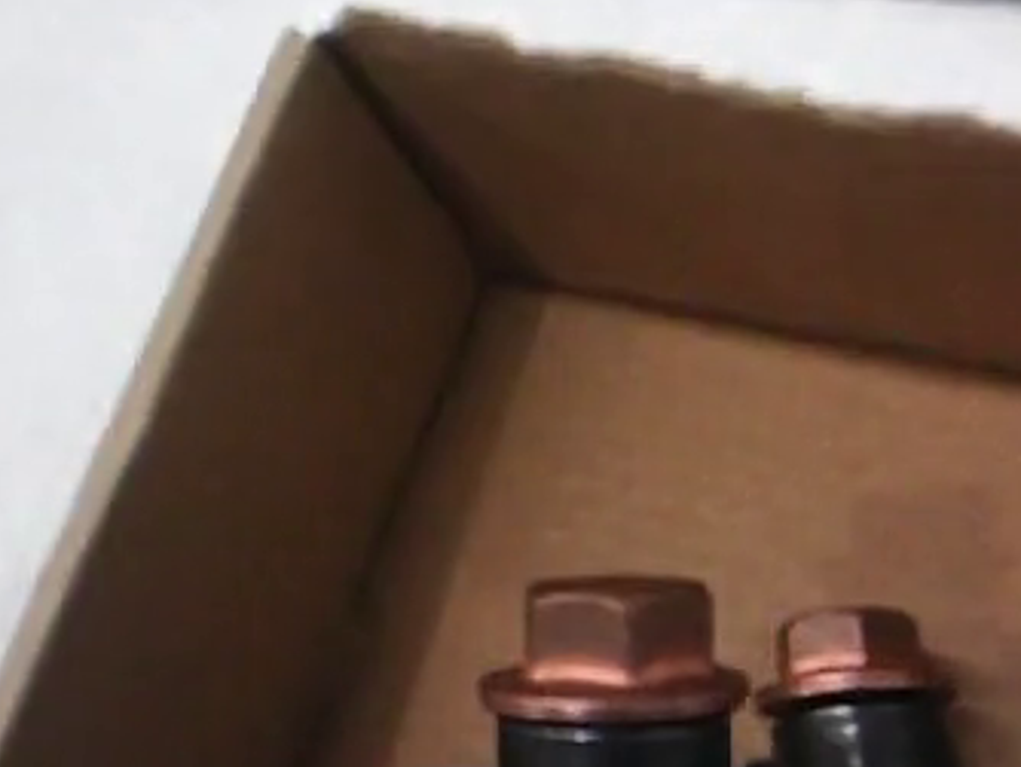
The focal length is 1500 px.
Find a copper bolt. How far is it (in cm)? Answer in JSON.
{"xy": [615, 643], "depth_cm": 10.6}
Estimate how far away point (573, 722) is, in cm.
10.5
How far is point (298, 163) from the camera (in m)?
0.161
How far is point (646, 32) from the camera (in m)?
0.213
